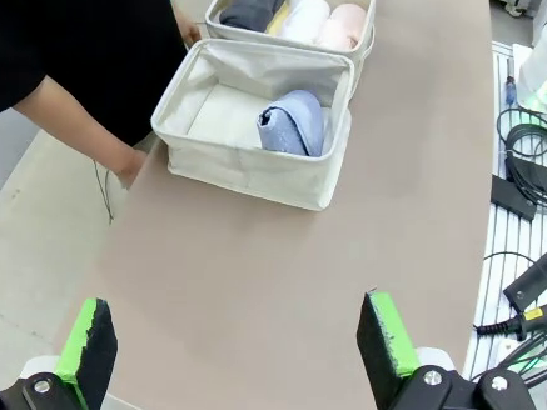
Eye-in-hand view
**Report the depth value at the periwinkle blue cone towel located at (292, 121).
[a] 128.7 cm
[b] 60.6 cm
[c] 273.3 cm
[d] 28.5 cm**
[b]

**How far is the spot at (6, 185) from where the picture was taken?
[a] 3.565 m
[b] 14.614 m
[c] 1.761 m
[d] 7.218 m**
[c]

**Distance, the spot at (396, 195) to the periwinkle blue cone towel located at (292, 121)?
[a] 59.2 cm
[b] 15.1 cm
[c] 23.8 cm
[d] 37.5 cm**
[c]

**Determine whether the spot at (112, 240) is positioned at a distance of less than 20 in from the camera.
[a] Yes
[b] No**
[b]

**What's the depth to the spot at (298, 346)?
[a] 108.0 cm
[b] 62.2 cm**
[b]

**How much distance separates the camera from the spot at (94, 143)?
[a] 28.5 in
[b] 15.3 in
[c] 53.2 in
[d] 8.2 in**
[a]

